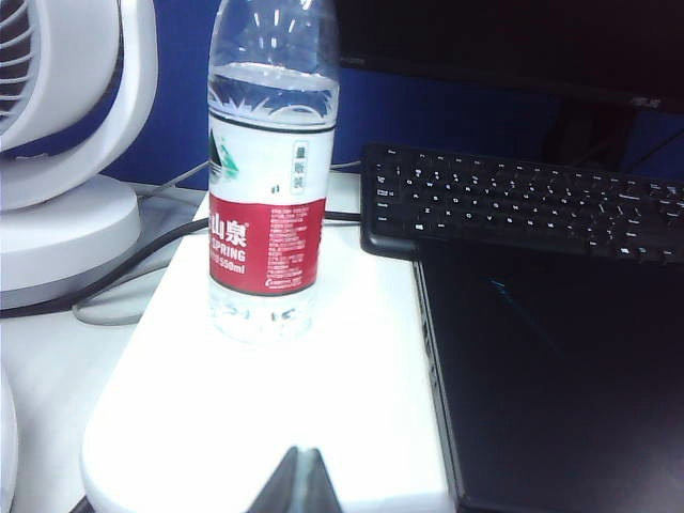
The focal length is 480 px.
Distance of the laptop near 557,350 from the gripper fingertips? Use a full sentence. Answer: Distance from the claw tips to the laptop near 557,350 is estimated at 23.6 centimetres.
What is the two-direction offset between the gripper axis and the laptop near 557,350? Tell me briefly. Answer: Shift 13.1 centimetres to the right and 10.9 centimetres down.
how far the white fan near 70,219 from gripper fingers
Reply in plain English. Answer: Straight-line range from the fingertips to the white fan near 70,219: 36.4 centimetres.
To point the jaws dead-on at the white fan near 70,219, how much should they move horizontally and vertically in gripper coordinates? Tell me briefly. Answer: Go 21.4 centimetres to the left and 8.0 centimetres down.
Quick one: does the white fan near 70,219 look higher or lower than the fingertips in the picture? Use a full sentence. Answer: In the picture, the white fan near 70,219 appears higher than the fingertips.
